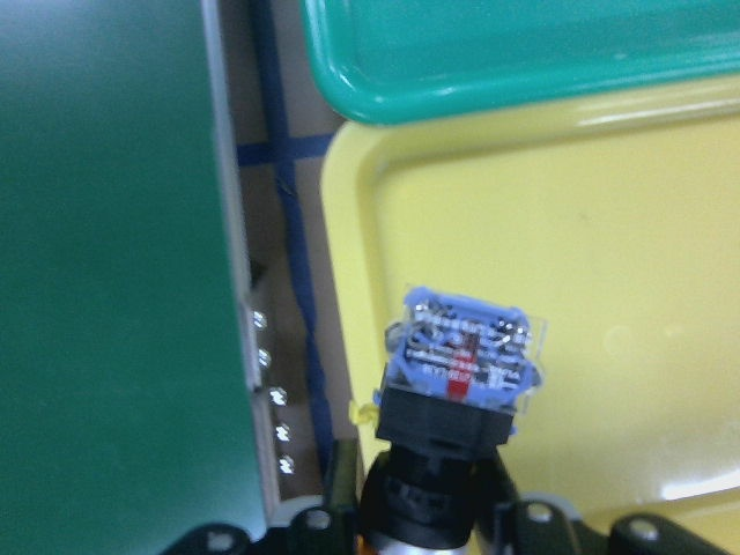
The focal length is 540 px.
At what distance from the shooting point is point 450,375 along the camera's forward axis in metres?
0.136

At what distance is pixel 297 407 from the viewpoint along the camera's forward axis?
0.267 meters

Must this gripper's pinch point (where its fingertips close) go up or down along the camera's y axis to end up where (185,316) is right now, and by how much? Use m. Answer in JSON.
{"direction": "up", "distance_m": 0.044}

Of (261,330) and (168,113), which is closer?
(168,113)

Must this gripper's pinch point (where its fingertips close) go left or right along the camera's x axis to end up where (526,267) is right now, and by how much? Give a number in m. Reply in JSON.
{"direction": "right", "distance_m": 0.064}

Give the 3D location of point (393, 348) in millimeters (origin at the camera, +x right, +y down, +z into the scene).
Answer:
(6, 19, 142)

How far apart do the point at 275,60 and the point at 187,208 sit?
98 millimetres

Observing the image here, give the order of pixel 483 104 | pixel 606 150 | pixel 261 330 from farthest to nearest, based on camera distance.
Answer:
pixel 606 150 → pixel 483 104 → pixel 261 330

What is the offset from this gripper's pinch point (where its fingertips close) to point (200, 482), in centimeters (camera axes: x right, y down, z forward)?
(-7.4, 1.6, 3.3)

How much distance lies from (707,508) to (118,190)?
1.076 feet

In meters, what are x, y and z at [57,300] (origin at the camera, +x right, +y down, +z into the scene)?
(-0.106, 0.008, 0.180)

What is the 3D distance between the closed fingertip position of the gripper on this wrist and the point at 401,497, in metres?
0.030

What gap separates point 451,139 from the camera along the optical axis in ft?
0.780

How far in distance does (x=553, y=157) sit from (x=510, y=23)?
6.3 cm

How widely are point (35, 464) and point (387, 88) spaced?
195mm

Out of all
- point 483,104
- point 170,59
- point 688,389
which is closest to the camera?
point 170,59

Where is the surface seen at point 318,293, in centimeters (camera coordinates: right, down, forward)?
(-2.6, 0.7, 25.9)

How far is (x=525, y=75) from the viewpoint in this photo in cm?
22.3

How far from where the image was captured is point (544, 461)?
280 millimetres

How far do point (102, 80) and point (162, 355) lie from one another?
0.092 m

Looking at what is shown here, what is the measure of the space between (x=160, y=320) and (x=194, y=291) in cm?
1.6

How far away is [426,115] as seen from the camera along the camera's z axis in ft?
0.715

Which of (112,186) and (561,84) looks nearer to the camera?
(112,186)

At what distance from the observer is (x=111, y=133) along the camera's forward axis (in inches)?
6.82

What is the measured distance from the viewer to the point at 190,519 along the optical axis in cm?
19.5

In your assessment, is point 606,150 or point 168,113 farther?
point 606,150

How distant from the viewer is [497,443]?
0.135m
